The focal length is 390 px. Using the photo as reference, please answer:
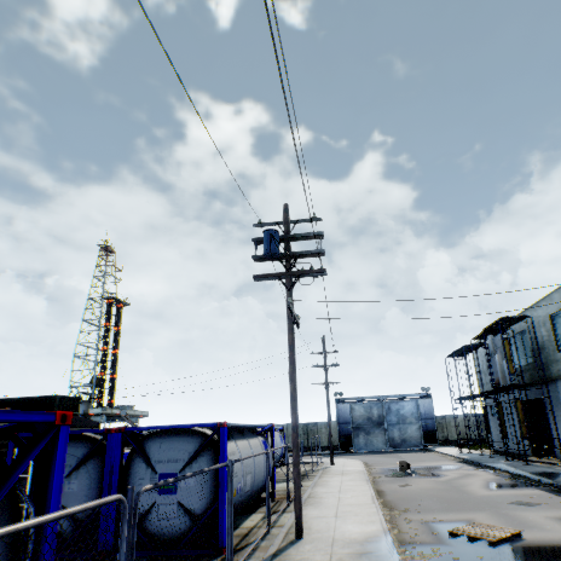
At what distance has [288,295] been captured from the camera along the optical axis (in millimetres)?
12010

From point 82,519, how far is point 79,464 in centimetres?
133

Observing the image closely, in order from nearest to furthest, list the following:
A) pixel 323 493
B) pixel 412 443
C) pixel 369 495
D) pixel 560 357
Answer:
pixel 369 495 → pixel 323 493 → pixel 560 357 → pixel 412 443

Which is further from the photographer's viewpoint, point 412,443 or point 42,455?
point 412,443

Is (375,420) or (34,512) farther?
(375,420)

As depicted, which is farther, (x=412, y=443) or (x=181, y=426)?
(x=412, y=443)

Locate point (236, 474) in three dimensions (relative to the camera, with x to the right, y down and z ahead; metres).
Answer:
(-1.20, 5.43, 10.42)

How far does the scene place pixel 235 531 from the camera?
10.7 meters

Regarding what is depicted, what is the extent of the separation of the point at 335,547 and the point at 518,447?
977 inches

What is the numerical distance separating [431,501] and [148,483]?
10699mm

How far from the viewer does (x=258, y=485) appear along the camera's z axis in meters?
12.9

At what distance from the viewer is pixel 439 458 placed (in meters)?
29.9

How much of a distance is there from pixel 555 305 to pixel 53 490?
26.5 meters

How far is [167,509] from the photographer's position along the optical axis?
9330mm

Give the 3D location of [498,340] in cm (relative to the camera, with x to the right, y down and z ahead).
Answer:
(1453, 404, 2449)

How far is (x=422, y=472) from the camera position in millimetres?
22392

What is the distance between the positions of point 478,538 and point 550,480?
9.75 metres

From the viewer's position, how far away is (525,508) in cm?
1183

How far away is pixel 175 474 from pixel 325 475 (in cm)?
1500

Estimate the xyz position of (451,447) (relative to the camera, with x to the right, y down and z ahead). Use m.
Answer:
(18.14, 17.79, 38.36)

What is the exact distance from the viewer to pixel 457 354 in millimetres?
34612

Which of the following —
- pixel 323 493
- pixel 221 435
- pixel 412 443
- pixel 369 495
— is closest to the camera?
pixel 221 435

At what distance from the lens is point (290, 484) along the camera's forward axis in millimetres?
19339
